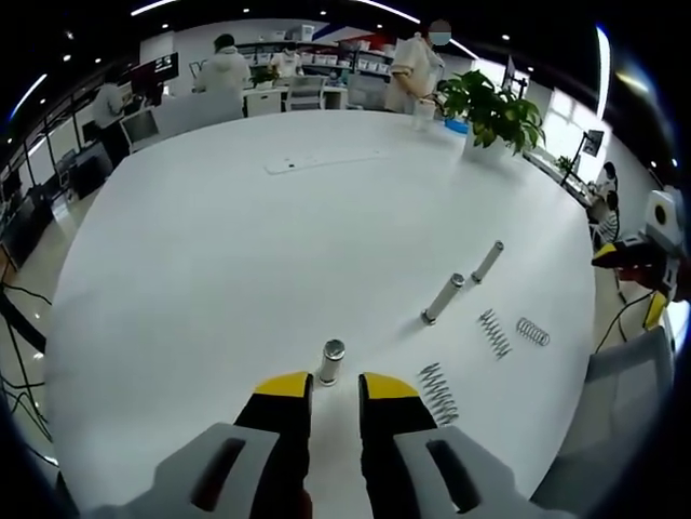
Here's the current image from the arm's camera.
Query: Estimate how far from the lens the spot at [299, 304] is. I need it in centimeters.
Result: 19.9 centimeters
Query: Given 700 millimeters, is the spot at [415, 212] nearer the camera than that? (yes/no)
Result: yes
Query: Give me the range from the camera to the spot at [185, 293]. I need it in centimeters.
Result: 18.9 centimeters
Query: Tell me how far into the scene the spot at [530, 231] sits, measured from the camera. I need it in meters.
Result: 0.355 meters
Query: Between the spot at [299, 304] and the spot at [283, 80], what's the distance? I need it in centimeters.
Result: 368.7 centimeters
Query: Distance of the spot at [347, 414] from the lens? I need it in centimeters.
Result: 14.0 centimeters
